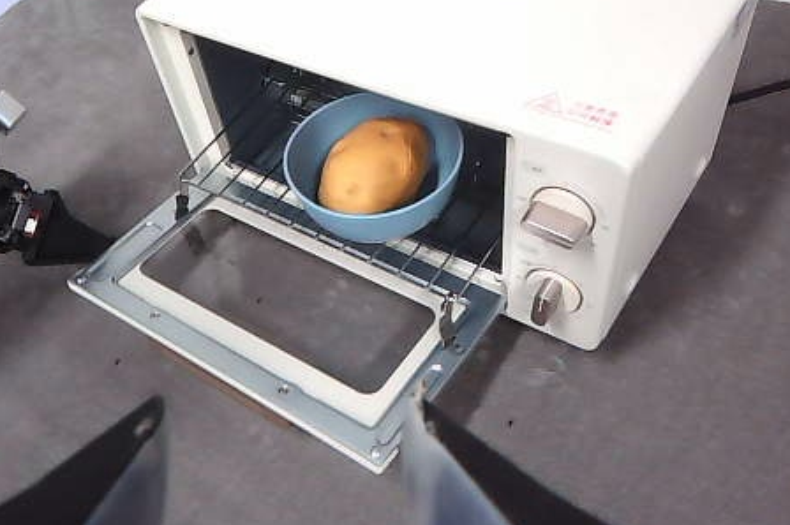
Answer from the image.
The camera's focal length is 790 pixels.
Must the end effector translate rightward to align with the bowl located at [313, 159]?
Yes
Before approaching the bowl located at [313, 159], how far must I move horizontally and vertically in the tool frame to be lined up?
You'd move 19 millimetres right and 61 millimetres down.
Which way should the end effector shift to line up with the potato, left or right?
It's right for the potato.
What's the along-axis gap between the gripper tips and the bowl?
431 millimetres ahead.
